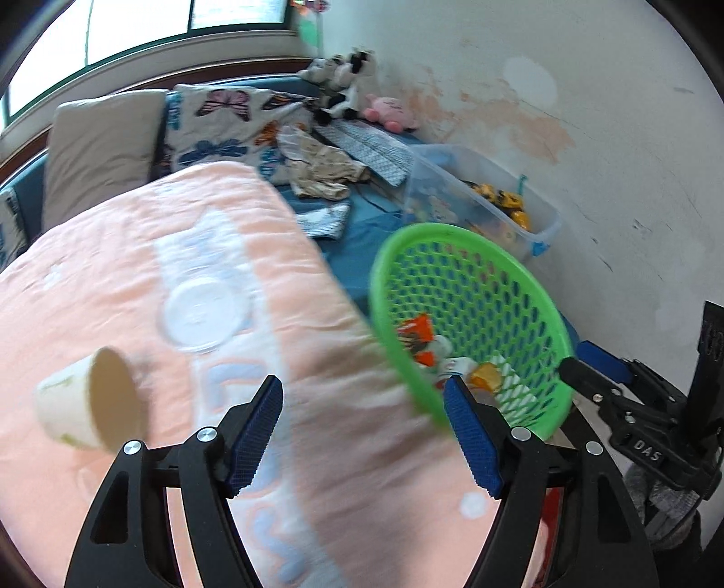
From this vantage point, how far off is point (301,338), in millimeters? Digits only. 216
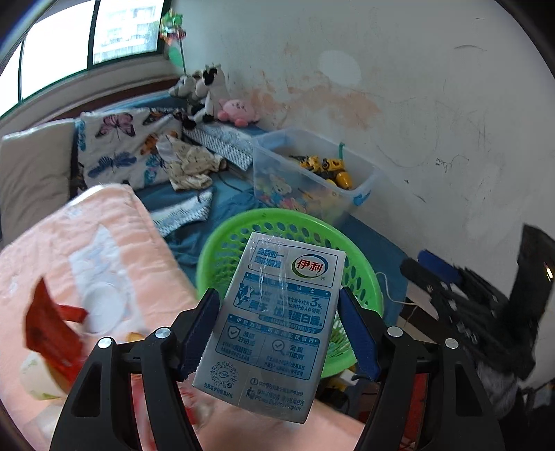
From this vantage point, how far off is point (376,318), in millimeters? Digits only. 81
